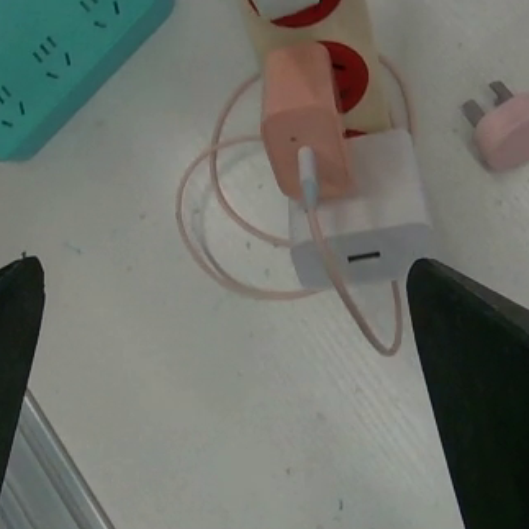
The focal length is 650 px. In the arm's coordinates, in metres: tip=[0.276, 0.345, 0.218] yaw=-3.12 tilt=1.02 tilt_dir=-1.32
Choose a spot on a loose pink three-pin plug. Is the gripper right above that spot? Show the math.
Loose pink three-pin plug: pixel (505, 130)
Spot straight below the gripper: (364, 268)
Offset right in the picture ≈ 0.069 m
Offset up in the picture ≈ 0.062 m
Picture right, in the arm's axes = (cos(yaw), sin(yaw)) = (cos(-3.12), sin(-3.12)) = (-1.000, -0.022)
Picture up, in the arm's axes = (-sin(yaw), cos(yaw)) = (0.022, -1.000)
Move = offset right × picture right + offset up × picture up = 0.069 × (-1.000, -0.022) + 0.062 × (0.022, -1.000) = (-0.068, -0.064) m
New position = tip + move = (0.276, 0.345) + (-0.068, -0.064) = (0.208, 0.281) m
Length of the move = √((-0.068)² + (-0.064)²) = 0.093 m
Lined up (within 0.02 m)? 0.093 ≥ 0.02, so no
